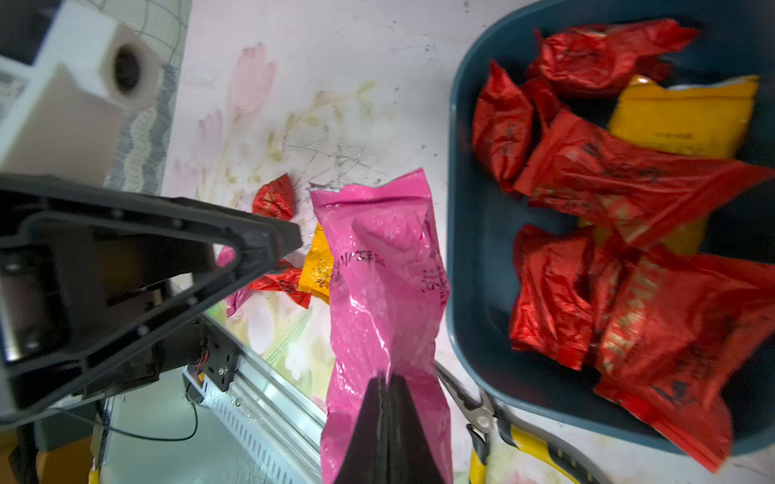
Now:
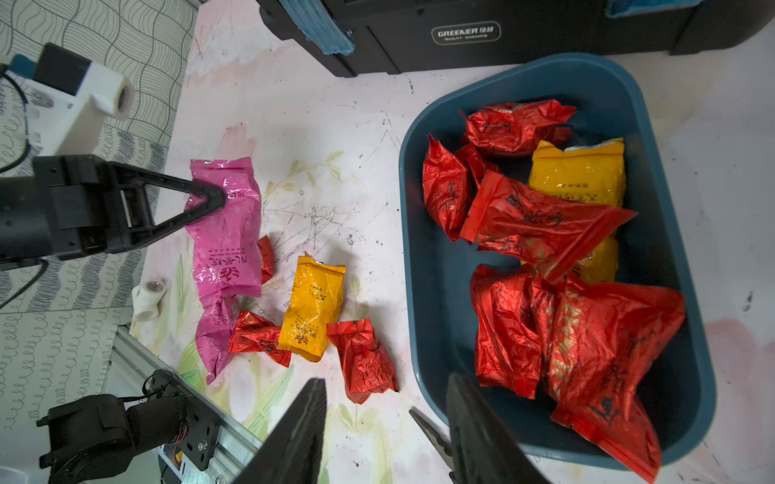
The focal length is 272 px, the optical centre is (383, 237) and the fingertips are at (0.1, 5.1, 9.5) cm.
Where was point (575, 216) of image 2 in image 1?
[679, 172]
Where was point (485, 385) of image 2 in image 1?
[517, 349]
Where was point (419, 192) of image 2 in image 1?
[468, 133]
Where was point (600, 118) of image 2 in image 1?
[722, 50]
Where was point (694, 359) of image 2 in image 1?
out of view
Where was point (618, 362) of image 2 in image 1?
[702, 345]
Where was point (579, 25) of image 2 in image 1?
out of view
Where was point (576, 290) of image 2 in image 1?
[654, 260]
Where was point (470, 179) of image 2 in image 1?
[535, 121]
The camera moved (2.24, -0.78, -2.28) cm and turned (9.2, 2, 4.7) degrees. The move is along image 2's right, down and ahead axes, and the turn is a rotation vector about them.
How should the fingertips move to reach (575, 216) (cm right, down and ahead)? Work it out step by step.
Match in image 1: (679, 172)
Lens distortion: small
With the camera's turn undone = (679, 172) rotated by (-9.2, -2, -4.7) degrees = (646, 196)
Shift in x = 646 - 575 = 71 px
Pixels from centre = 646 - 383 = 263 px
Depth = (focal length * move right - pixels from centre * move ahead) / shift = (272 * 2.24 - 263 * (-2.28)) / 71 = (609.28 - (-599.64)) / 71 = 1208.92 / 71 = 17.0 cm
Right of the camera ~ 12.1 cm
Down from the camera ~ -1.2 cm
From the fingertips = (right, down, depth) - fingertips = (12.1, -1.2, 17.0) - (0.1, 5.1, 9.5) = (12.0, -6.3, 7.5) cm
Would the fingertips close on that exact spot? no
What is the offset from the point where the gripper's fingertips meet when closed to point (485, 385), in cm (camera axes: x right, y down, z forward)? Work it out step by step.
Match in image 1: (517, 349)
Lens distortion: small
With the camera's turn undone = (517, 349) rotated by (-9.2, -2, -4.7) degrees = (527, 389)
Shift in x = 527 - 485 = 42 px
Pixels from centre = 527 - 383 = 144 px
Depth = (focal length * move right - pixels from centre * move ahead) / shift = (272 * 2.24 - 144 * (-2.28)) / 42 = (609.28 - (-328.32)) / 42 = 937.6 / 42 = 22.3 cm
Right of the camera ~ 8.4 cm
Down from the camera ~ 11.4 cm
From the fingertips = (right, down, depth) - fingertips = (8.4, 11.4, 22.3) - (0.1, 5.1, 9.5) = (8.3, 6.3, 12.8) cm
Would the fingertips close on that exact spot? no
